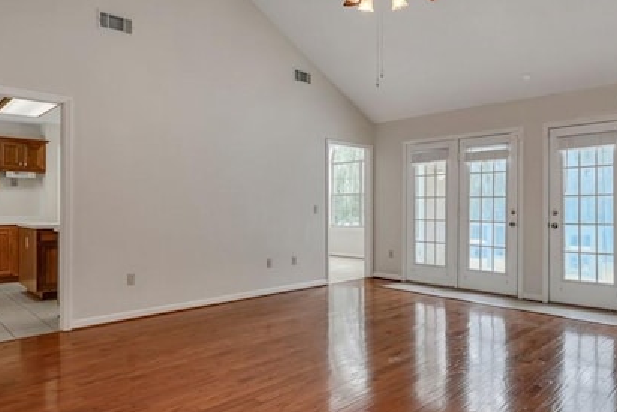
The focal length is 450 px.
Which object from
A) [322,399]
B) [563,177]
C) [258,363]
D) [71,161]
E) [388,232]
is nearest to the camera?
[322,399]

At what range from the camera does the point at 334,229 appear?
415 inches

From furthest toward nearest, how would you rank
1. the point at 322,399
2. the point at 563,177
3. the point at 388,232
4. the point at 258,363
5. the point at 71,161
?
the point at 388,232 → the point at 563,177 → the point at 71,161 → the point at 258,363 → the point at 322,399

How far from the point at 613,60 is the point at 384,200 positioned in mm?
3667

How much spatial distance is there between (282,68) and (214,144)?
1.55 meters

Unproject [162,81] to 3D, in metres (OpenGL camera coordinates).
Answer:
(-1.60, 1.36, -4.98)

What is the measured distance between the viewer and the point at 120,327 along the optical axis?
447cm

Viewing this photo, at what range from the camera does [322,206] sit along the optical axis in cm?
659

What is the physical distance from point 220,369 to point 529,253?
4.20 m

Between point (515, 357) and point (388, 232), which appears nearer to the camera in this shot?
point (515, 357)

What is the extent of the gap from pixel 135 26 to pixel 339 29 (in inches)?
94.0

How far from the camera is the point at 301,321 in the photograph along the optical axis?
15.3 ft

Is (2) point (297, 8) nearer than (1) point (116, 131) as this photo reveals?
No

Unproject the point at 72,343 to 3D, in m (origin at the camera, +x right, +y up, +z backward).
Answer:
(-2.05, -1.20, -3.96)

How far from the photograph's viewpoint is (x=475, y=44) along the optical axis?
16.5 feet

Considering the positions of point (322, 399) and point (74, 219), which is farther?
point (74, 219)

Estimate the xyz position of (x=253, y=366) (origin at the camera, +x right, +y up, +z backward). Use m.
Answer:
(-0.41, -1.21, -3.37)

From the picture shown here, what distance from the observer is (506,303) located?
5353 millimetres

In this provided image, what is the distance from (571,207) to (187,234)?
457 cm

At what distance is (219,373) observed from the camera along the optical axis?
10.6ft

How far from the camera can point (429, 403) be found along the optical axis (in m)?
2.66

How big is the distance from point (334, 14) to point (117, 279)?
391 centimetres

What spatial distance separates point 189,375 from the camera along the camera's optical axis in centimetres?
321
